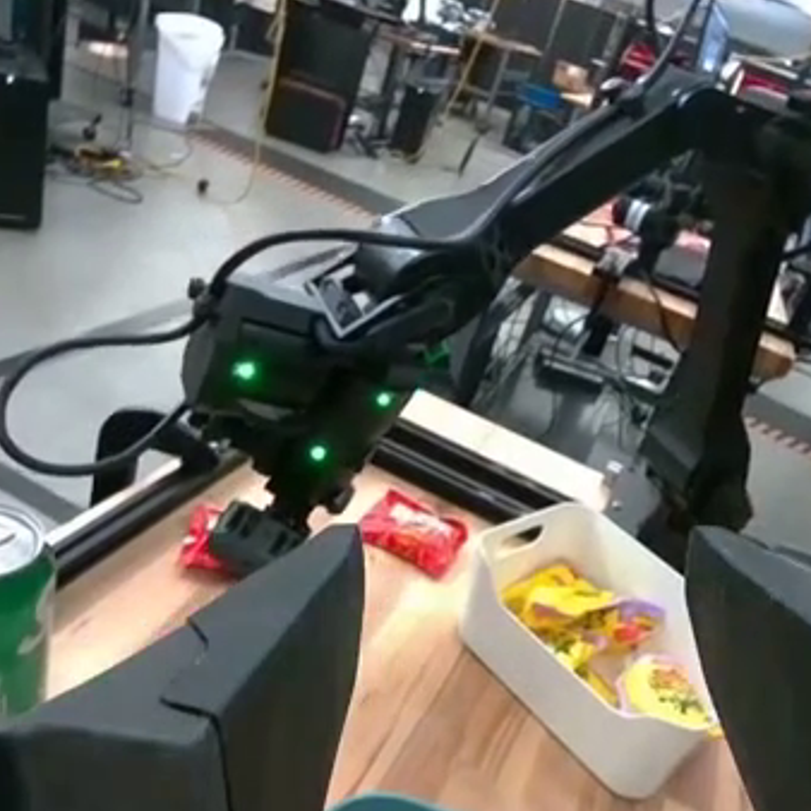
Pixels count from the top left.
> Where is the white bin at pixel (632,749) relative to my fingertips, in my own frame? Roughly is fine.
9 centimetres right, 29 centimetres down, 28 centimetres forward
